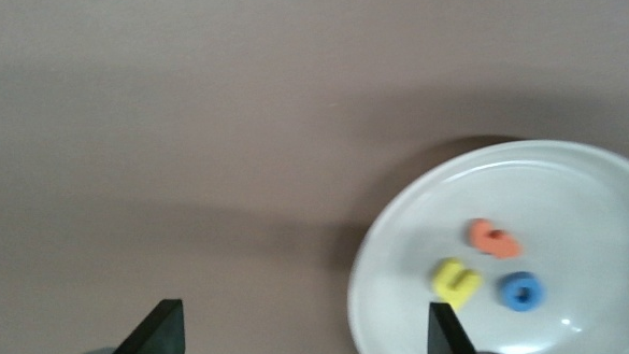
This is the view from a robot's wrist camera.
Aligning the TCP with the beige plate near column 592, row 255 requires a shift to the right.
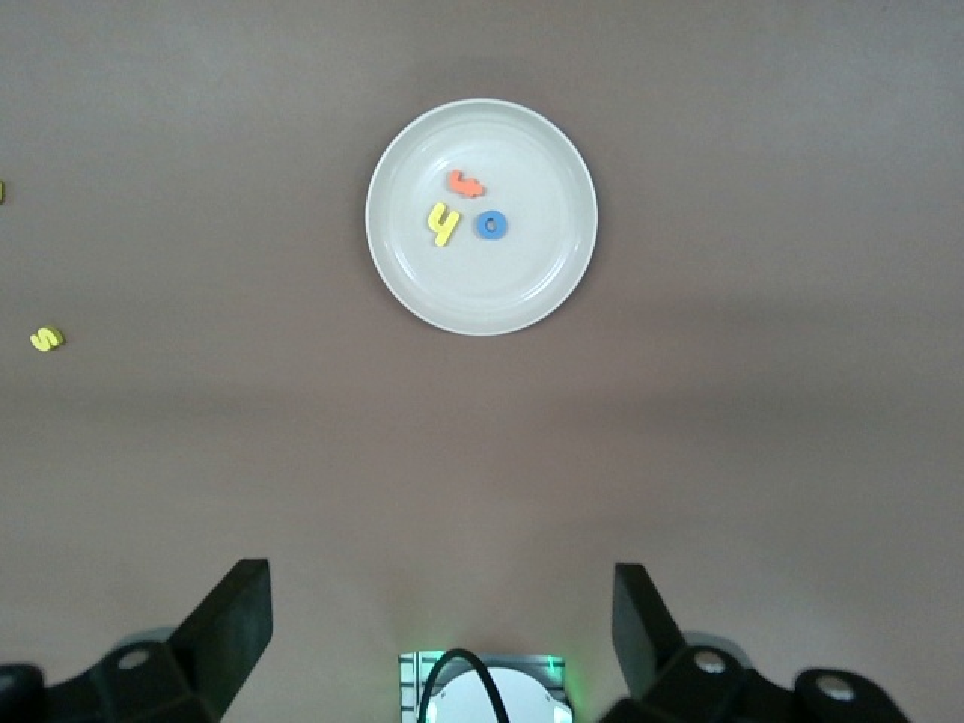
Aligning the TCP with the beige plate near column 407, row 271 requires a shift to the left.
